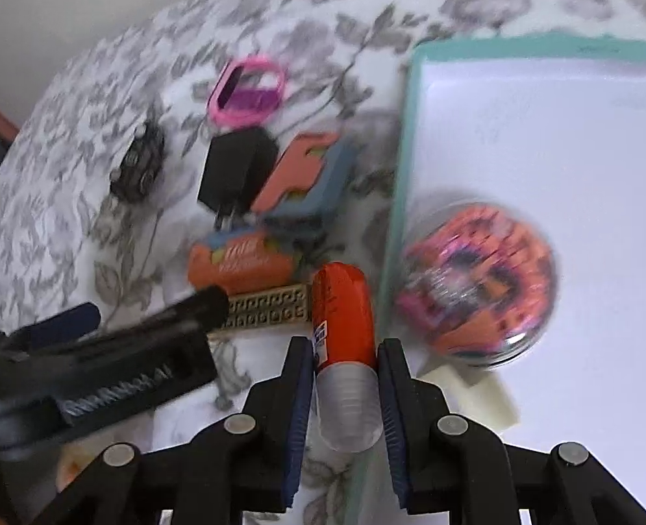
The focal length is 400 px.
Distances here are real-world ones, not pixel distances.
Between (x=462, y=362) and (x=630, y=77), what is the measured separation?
8.00 inches

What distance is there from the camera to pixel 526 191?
0.598ft

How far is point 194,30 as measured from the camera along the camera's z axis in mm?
415

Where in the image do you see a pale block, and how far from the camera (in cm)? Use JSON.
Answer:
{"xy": [482, 397], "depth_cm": 13.6}

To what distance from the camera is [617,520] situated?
46mm

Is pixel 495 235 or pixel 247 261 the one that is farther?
pixel 247 261

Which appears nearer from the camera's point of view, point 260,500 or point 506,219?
point 260,500

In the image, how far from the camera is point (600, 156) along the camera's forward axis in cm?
17.0

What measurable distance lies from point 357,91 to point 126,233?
220mm

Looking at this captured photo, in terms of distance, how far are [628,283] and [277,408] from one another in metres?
0.163

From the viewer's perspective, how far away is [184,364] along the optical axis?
0.119 meters

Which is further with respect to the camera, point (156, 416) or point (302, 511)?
point (156, 416)

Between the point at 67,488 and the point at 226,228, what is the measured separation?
0.215 m

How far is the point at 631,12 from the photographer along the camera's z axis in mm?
186

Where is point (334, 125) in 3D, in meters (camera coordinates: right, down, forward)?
(0.007, -0.091, 0.255)

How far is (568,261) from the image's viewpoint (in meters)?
0.162

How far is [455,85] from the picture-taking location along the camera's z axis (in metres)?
0.223

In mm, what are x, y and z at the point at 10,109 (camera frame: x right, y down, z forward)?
(-1229, -573, 1117)

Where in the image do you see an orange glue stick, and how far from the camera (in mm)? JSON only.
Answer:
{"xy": [343, 325], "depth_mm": 127}
